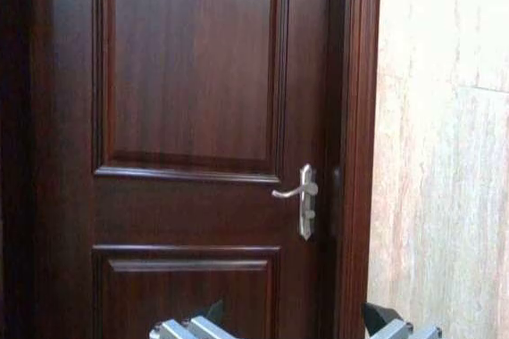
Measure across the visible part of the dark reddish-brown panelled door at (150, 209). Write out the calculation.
True size ≈ 60.3 cm
Edges: (36, 209), (297, 209)
Apparent size = 297 - 36 = 261 px
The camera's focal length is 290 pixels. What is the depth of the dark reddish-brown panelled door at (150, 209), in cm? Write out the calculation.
Distance from the camera = focal length × true size / apparent size = 290 × 60.3 / 261 = 67.0 cm
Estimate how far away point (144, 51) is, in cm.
67.9
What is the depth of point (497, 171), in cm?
78.8
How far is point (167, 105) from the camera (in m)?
0.69
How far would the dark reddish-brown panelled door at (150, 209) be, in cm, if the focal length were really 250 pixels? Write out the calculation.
Distance from the camera = focal length × true size / apparent size = 250 × 60.3 / 261 = 57.8 cm
